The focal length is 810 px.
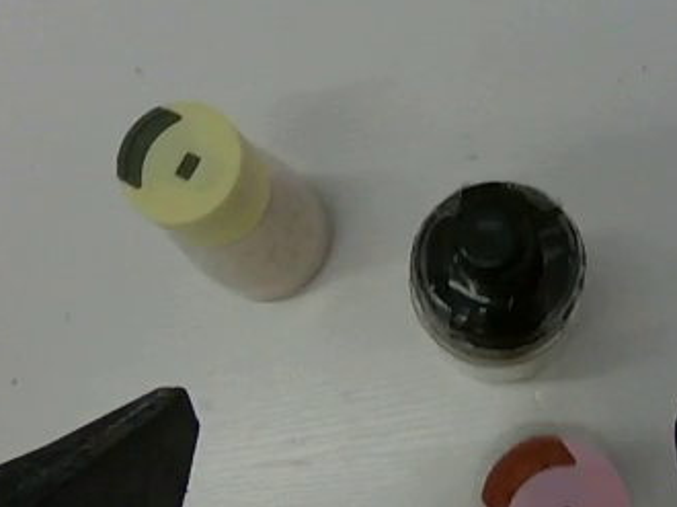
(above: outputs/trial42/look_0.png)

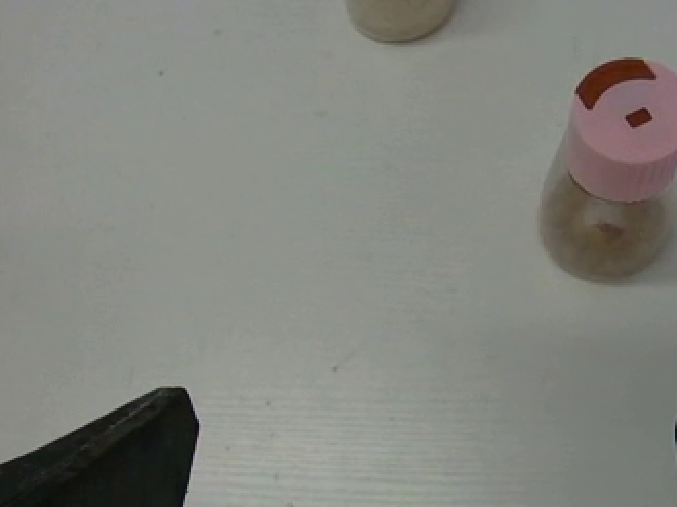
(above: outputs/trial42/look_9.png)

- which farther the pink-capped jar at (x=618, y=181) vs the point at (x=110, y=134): point at (x=110, y=134)
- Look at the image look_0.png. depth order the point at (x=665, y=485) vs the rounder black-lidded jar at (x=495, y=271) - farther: point at (x=665, y=485)
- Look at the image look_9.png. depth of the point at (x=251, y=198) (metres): 0.43
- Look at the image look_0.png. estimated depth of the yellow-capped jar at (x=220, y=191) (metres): 0.29
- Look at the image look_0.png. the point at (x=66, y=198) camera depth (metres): 0.42
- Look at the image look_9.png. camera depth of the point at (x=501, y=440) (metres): 0.36
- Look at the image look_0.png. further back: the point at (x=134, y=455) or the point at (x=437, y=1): point at (x=437, y=1)
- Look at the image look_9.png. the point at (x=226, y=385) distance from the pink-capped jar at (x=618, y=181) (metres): 0.21
